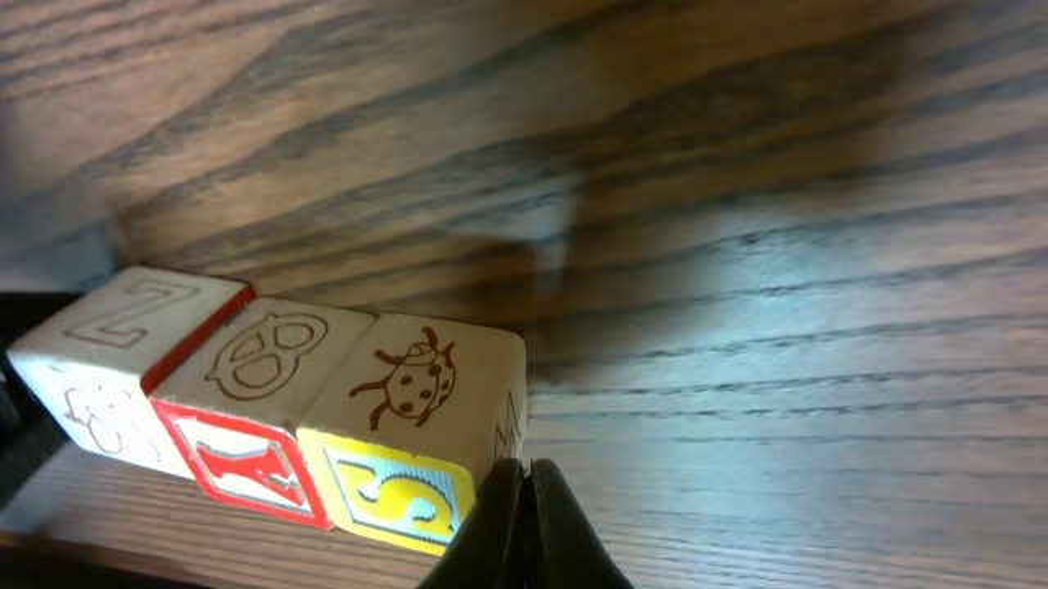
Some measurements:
### Determine whether the ladybird block @ (413, 424) is narrower than 20 mm.
No.

